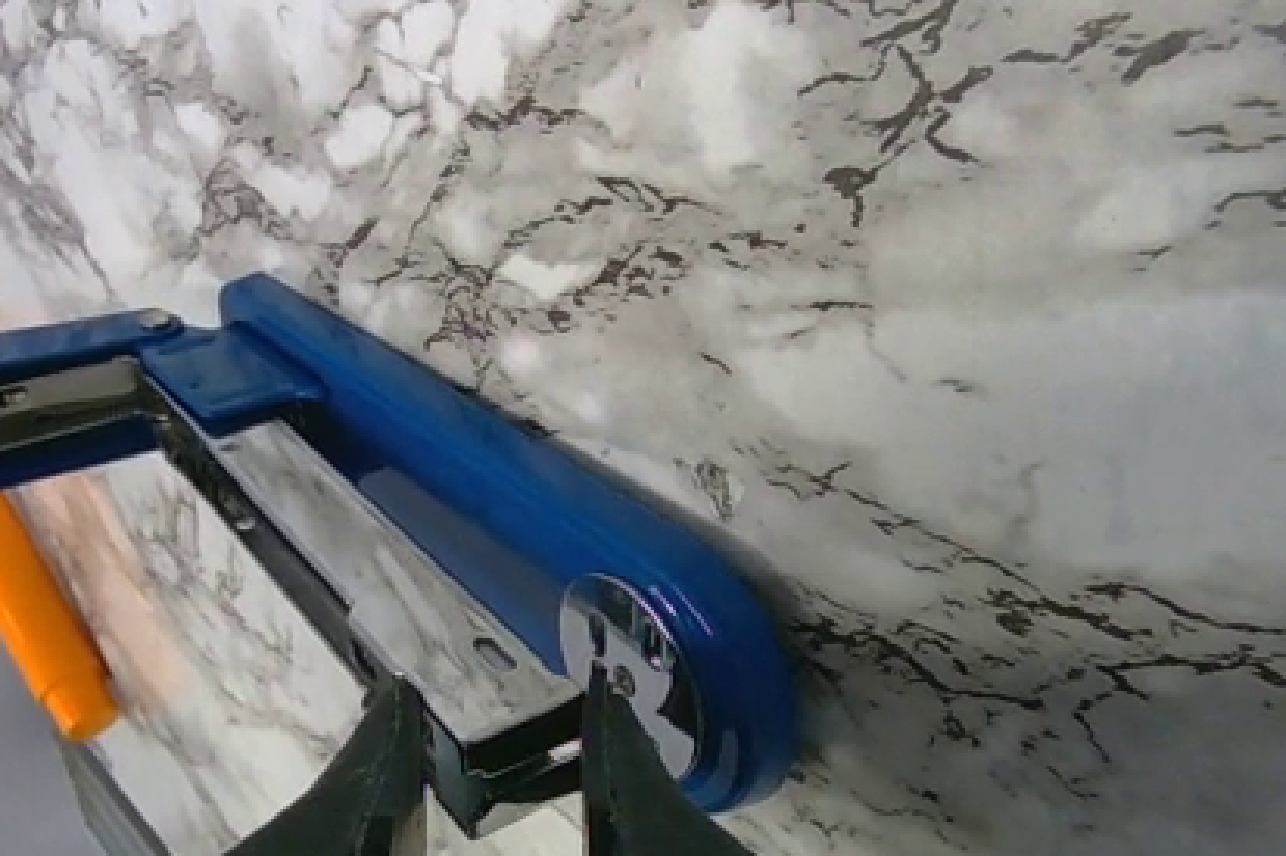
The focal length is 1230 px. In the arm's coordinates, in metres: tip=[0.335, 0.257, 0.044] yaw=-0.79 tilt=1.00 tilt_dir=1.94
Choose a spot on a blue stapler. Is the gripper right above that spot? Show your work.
Blue stapler: at (474, 564)
Where the gripper would land: (512, 718)
Gap right in the image ≈ -0.028 m
Gap up in the image ≈ 0.004 m
Image right, in the arm's axes = (cos(yaw), sin(yaw)) = (cos(-0.79), sin(-0.79)) = (0.704, -0.710)
Image up, in the arm's axes = (-sin(yaw), cos(yaw)) = (0.710, 0.704)
Move = gap right × image right + gap up × image up = -0.028 × (0.704, -0.710) + 0.004 × (0.710, 0.704) = (-0.017, 0.023) m
New position = tip + move = (0.335, 0.257) + (-0.017, 0.023) = (0.318, 0.280) m
Distance to move = √((-0.017)² + 0.023²) = 0.029 m
Lined up (within 0.02 m)? 0.029 ≥ 0.02, so no
